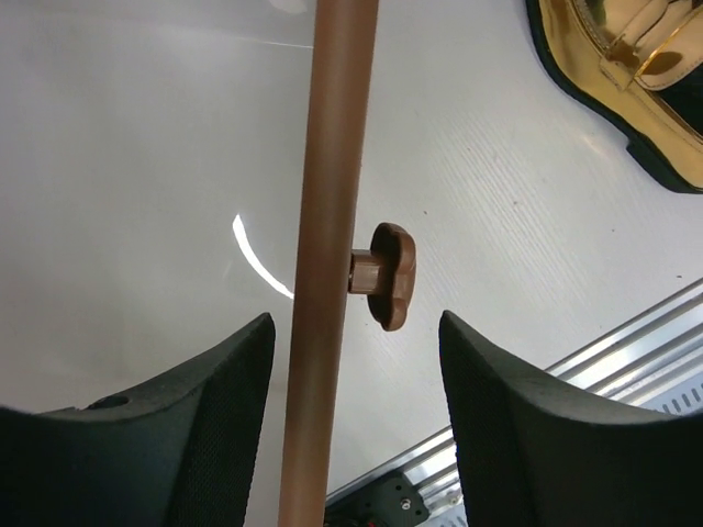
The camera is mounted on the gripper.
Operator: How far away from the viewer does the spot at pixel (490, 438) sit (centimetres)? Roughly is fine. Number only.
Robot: 9
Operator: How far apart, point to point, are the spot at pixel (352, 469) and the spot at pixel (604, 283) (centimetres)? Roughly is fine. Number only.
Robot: 33
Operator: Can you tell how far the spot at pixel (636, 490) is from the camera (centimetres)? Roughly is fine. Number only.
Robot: 5
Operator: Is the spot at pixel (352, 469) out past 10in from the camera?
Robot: yes
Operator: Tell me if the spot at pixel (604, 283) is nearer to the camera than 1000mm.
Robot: yes
